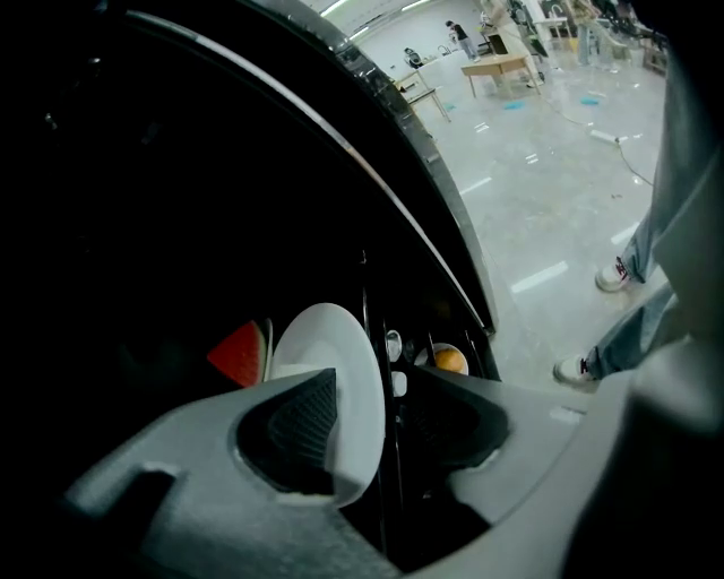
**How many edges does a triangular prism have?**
Nine edges

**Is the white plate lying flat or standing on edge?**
It looks to be standing on edge.

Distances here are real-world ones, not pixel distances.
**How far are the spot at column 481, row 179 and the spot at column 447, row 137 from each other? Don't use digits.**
eighty-six centimetres

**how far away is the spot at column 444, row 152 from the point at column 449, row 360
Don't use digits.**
one hundred sixty-eight centimetres

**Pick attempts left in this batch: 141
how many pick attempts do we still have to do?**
There are 141 pick attempts left in this batch.

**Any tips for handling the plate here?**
Grip it gently by the rim and keep it steady, since it could chip if it knocks against something.

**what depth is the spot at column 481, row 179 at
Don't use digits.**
eighty-six centimetres

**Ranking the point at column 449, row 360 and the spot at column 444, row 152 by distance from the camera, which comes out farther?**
the spot at column 444, row 152

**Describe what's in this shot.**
A wrist-camera view of a gripper at a white plate inside a dark space, with a red wedge that looks like watermelon beside it and a person standing on a shiny floor to the right.

